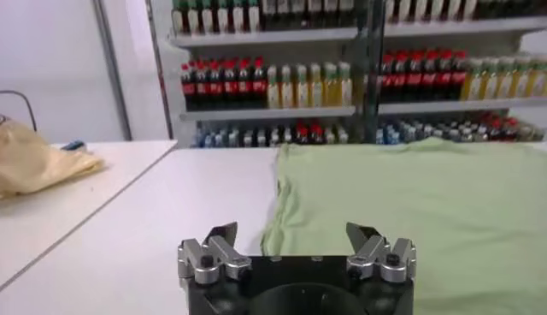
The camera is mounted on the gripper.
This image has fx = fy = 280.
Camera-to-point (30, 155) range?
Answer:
About 48.9 cm.
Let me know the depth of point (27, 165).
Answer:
About 47.9 cm.
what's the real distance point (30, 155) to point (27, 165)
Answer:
About 2.1 cm.
